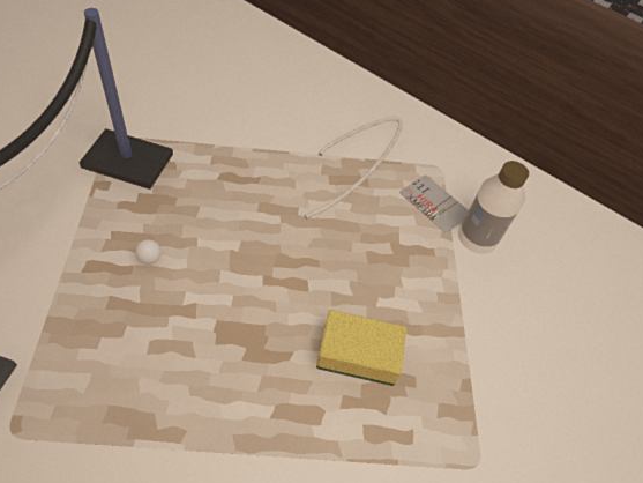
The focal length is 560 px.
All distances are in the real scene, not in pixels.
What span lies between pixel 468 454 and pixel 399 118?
0.480 meters

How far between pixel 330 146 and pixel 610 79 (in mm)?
482

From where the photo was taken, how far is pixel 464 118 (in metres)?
1.137

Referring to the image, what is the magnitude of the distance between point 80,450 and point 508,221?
51.6cm

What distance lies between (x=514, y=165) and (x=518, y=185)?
2.3 cm

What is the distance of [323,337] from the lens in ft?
1.906

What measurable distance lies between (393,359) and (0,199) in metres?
0.509

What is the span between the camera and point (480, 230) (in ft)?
2.230

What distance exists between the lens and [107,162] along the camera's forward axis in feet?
2.340

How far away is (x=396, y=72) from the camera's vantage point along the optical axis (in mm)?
1173

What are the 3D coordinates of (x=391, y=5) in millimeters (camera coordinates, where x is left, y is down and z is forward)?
(-134, -450, 1082)

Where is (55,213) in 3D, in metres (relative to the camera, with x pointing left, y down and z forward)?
(0.323, -0.034, 0.678)

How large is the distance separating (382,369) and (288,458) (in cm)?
12.7

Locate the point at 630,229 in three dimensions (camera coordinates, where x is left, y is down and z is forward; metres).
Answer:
(-0.414, -0.016, 0.764)

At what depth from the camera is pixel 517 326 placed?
2.153ft

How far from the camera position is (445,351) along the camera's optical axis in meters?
0.626

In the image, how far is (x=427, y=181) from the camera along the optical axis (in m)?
0.773

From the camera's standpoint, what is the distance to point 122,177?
70.8cm
